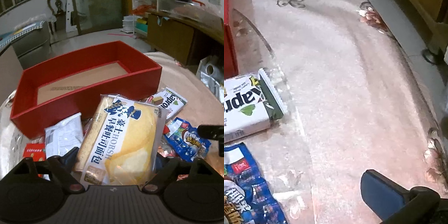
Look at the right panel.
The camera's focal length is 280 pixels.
the pale tablecloth located at (349, 79) z distance from camera = 0.278 m
farthest of the surface at (395, 70) and the blue snack packet located at (231, 202) = the surface at (395, 70)
direct distance the pale tablecloth located at (349, 79)–the blue snack packet located at (231, 202) = 0.164 m
the surface at (447, 105) depth value = 0.471 m
